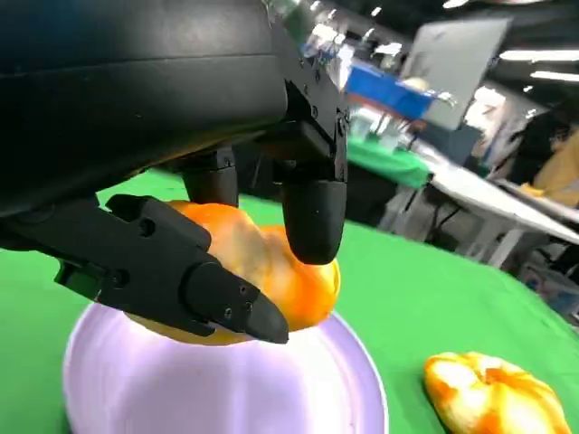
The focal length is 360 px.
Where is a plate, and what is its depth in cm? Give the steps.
Location: (133, 380)
Endpoints: (63, 368), (374, 368)
Apparent size = 374 - 63 = 311 px
Actual size: about 19.3 cm
Distance from the camera = focal length * actual size / apparent size = 360 * 19.3 / 311 = 22.3 cm
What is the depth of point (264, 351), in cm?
26.3
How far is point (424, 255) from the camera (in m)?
0.589
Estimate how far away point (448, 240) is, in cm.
277.7
